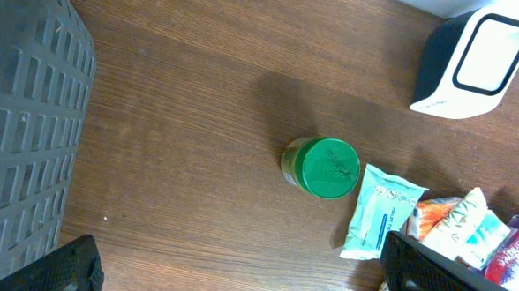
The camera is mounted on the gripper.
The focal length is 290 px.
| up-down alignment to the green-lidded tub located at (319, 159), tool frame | 6.9 cm down |
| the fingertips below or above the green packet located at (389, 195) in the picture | below |
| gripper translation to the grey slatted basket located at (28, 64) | 13.8 cm left, 4.0 cm up, 11.7 cm forward |
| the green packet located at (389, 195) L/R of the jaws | right |
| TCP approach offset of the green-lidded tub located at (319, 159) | 19.1 cm |
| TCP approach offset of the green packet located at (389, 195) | 23.9 cm |
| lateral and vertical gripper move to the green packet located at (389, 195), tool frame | 19.3 cm right, 14.9 cm down |
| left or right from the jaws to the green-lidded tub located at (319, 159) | right |
